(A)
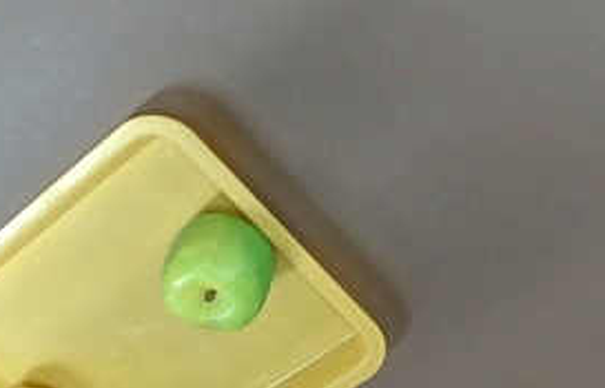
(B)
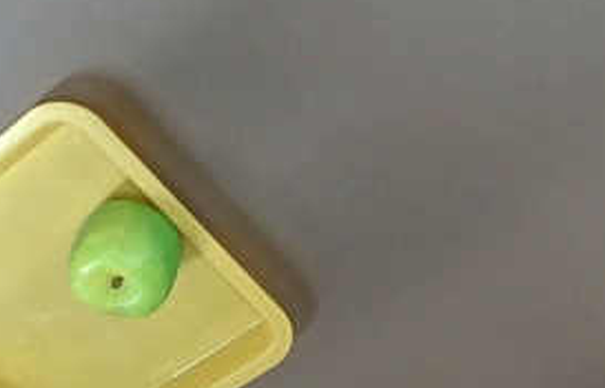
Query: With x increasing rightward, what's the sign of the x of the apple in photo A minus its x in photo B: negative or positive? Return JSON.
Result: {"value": "positive"}
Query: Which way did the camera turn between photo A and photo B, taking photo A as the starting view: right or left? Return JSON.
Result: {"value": "right"}
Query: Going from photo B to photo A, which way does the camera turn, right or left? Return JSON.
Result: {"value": "left"}
